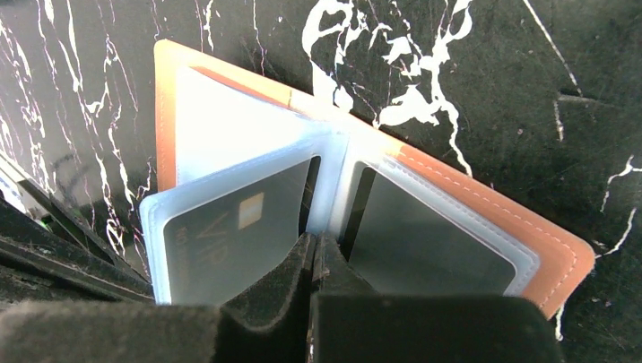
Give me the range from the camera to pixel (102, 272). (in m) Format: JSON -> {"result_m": 0.116}
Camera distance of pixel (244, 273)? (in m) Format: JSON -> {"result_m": 0.130}
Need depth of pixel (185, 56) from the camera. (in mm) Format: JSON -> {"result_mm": 171}
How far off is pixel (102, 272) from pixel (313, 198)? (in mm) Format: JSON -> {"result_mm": 68}
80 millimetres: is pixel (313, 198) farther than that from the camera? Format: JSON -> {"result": true}
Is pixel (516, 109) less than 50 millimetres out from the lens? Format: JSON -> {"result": false}
